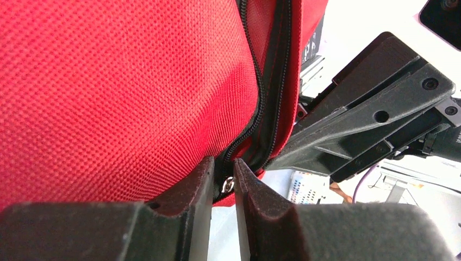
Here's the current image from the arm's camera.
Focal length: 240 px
Prompt: What left-right shift would put the TCP in line with the bag near column 149, row 84, in inches? No need to be exact. Say it as you would aloud.
Response: left: one inch

Prompt: Does the end effector have to travel left to line up with the zip near column 260, row 157?
Response: no

